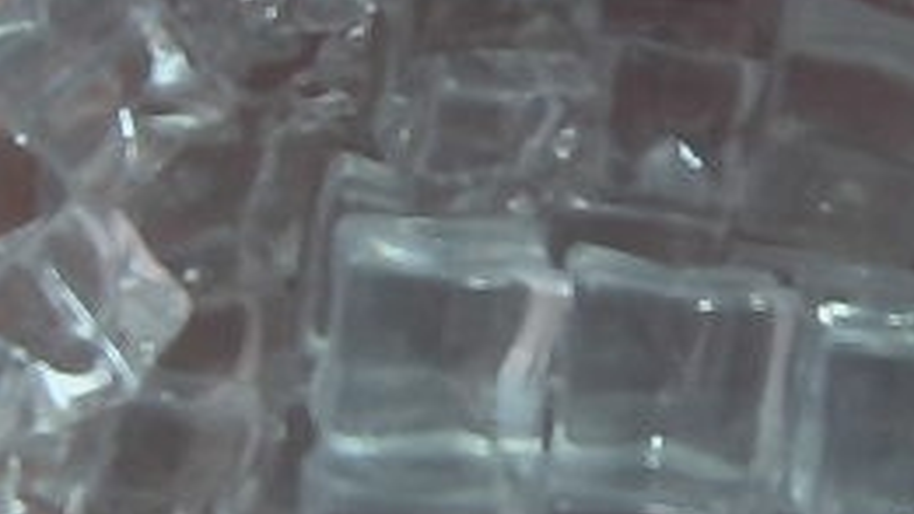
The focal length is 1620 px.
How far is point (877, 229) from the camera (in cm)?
17.8
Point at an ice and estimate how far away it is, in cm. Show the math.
Location: (78, 61)
Endpoints: (15, 137), (167, 14)
Size in the image = sqrt((167 - 15)**2 + (137 - 14)**2) = 196 px
Real size ~ 2.0 cm
Distance from the camera = focal length * real size / size in the image = 1620 * 2.0 / 196 = 16.5 cm
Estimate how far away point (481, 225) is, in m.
0.17
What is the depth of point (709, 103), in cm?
17.5
